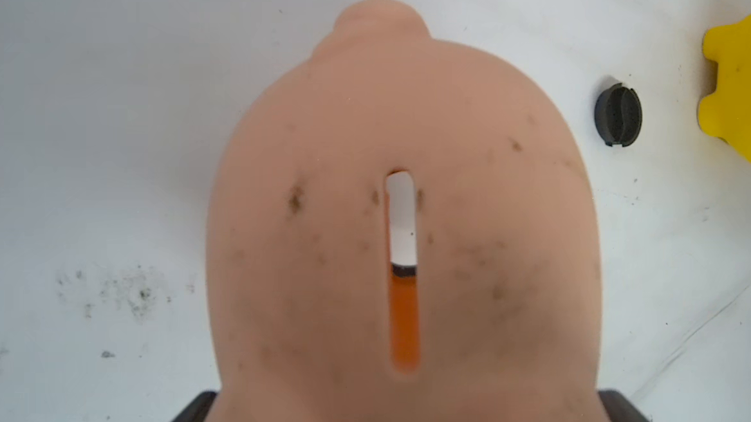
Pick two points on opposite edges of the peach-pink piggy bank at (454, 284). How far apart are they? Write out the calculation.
Real size: about 7.0 cm
Edge pixels: (208, 284), (600, 284)
Size in the image = 600 - 208 = 392 px
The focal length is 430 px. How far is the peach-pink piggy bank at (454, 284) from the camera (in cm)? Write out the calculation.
Distance from the camera = focal length * real size / size in the image = 430 * 7.0 / 392 = 7.7 cm
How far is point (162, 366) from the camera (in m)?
0.158
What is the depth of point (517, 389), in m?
0.071
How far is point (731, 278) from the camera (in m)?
0.321
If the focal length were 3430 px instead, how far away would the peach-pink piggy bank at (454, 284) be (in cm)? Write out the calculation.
Distance from the camera = focal length * real size / size in the image = 3430 * 7.0 / 392 = 61.2 cm
